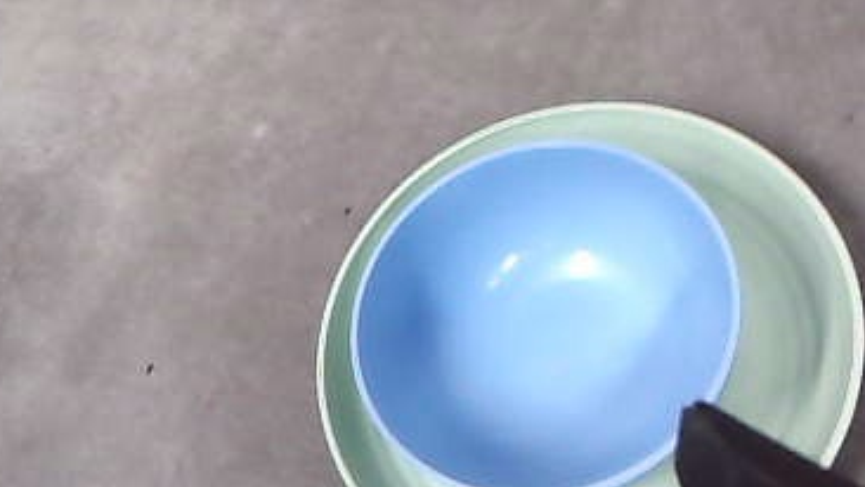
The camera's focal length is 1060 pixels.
In the pointing direction, the distance still to close between the jaws and the bowl at (544,315) is 27 cm.
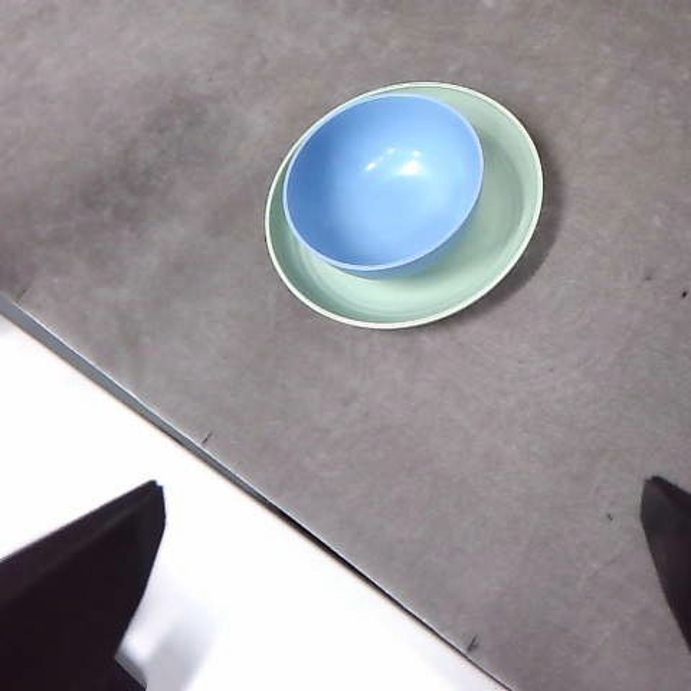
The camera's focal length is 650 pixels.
In the pointing direction, the distance still to close between the jaws and the bowl at (383,180) is 38 cm.
